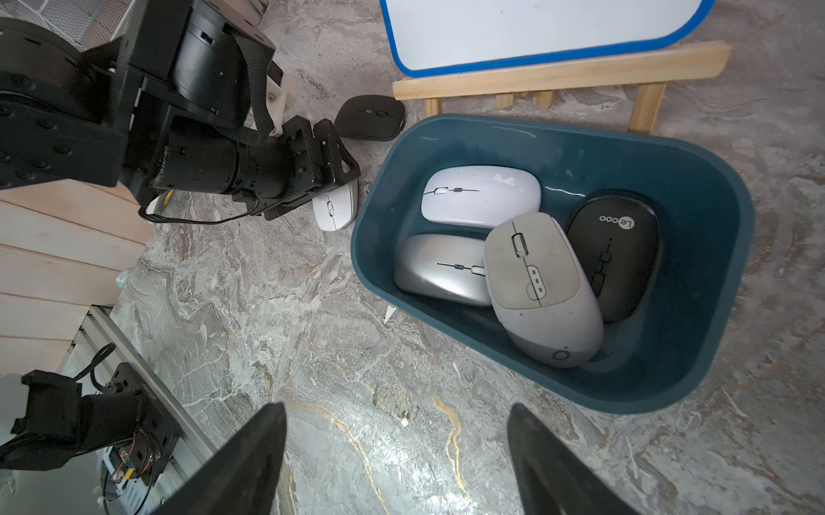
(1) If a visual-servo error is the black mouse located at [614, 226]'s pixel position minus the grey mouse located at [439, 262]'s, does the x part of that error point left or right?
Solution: Right.
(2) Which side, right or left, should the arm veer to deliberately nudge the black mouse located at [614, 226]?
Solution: Right.
